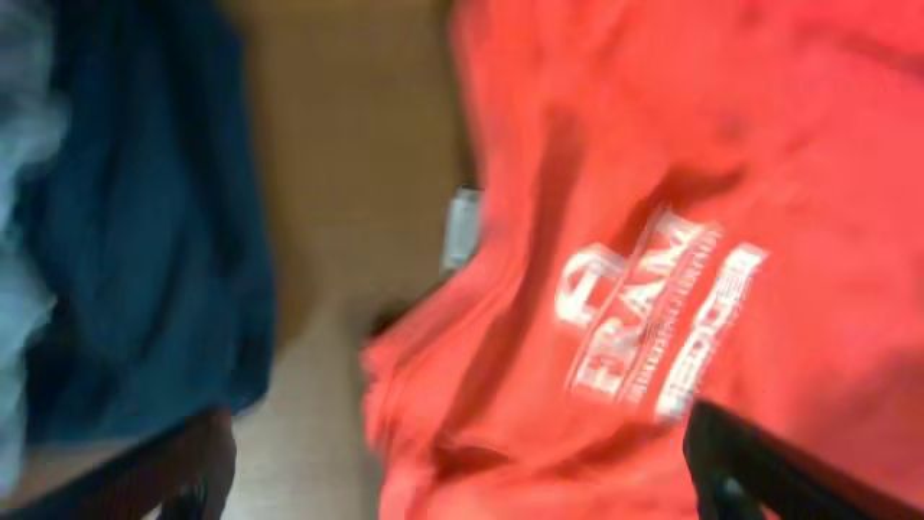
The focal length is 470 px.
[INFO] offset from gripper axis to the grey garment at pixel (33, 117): 5.5in left, 1.9in up
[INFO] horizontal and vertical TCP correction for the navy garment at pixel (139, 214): 5.0in left, 0.3in up
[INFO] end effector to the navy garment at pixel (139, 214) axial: 4.0in
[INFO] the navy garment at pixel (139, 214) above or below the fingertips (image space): above
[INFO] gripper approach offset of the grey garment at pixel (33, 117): 3.4in
